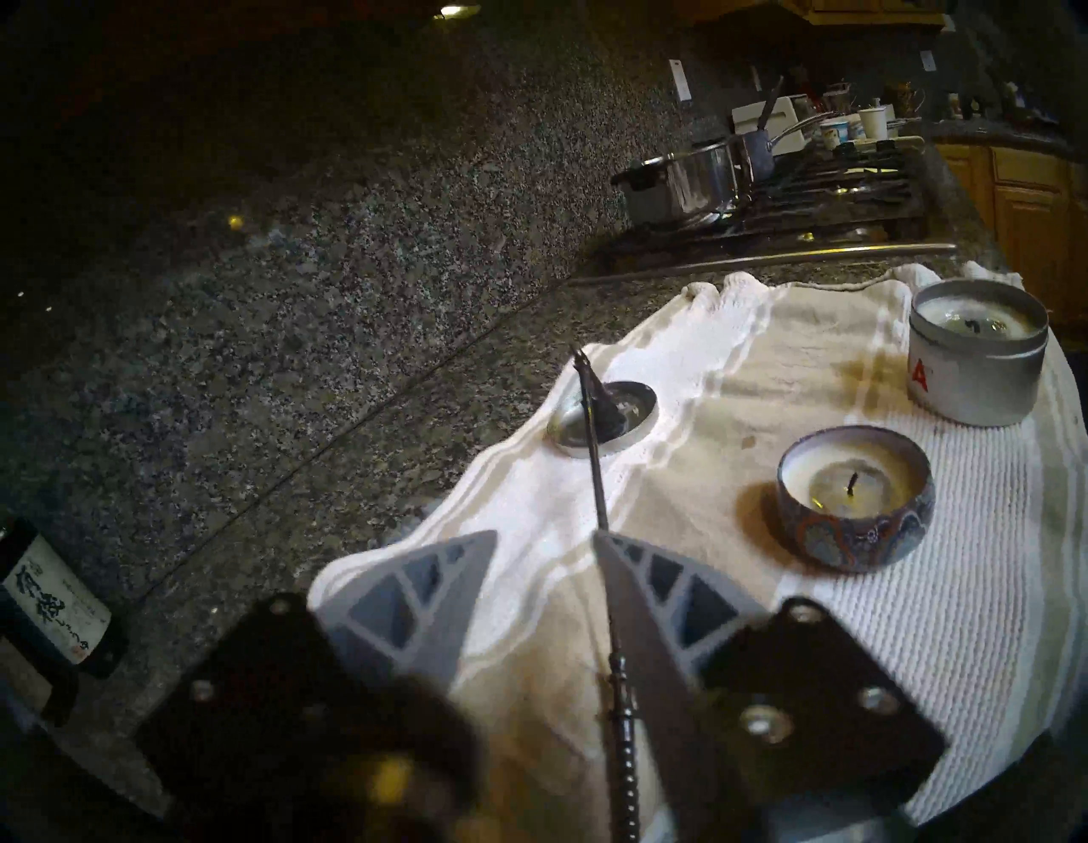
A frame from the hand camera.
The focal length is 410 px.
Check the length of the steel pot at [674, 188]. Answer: about 16.9 centimetres
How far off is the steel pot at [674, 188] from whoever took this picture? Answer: about 55.7 centimetres
